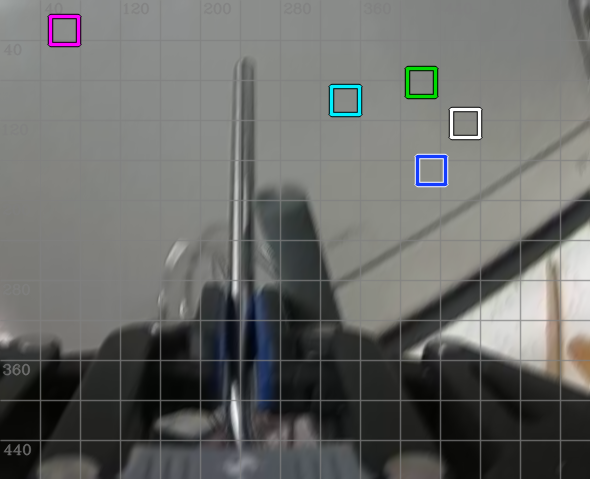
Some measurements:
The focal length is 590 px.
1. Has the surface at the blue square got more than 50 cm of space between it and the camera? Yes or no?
no
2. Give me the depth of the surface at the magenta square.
22.8 cm
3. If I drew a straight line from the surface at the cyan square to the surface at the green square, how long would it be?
4.5 cm
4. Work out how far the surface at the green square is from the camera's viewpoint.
29.6 cm
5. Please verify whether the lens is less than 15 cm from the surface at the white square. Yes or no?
no
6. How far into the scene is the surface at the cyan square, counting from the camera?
28.4 cm
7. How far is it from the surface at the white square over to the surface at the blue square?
3.3 cm
